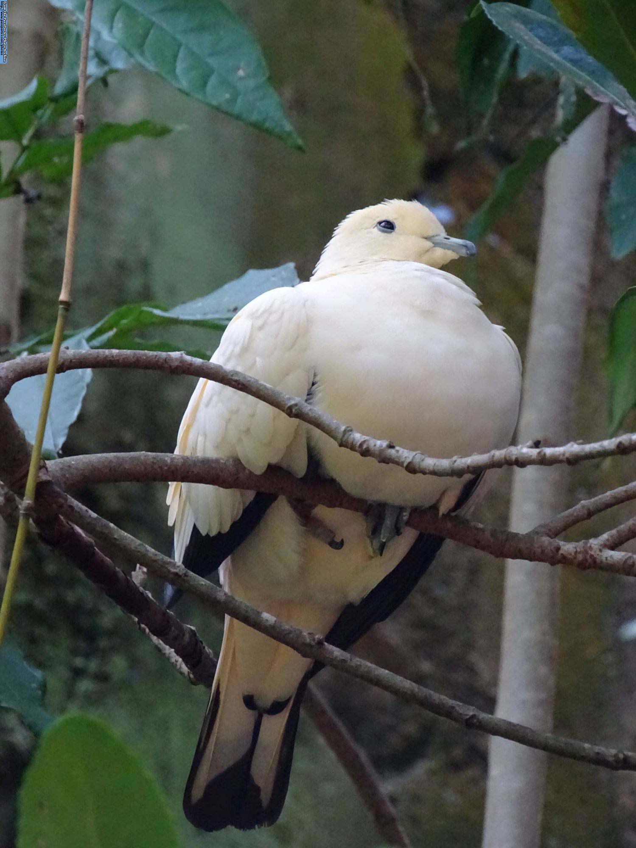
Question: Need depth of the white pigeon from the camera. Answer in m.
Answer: ~0.793 m.

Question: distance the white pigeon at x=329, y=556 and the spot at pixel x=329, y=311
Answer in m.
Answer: ~0.137 m.

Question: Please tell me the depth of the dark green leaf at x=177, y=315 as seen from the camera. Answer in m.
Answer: ~0.768 m.

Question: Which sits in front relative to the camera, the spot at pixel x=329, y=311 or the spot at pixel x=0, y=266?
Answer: The spot at pixel x=329, y=311.

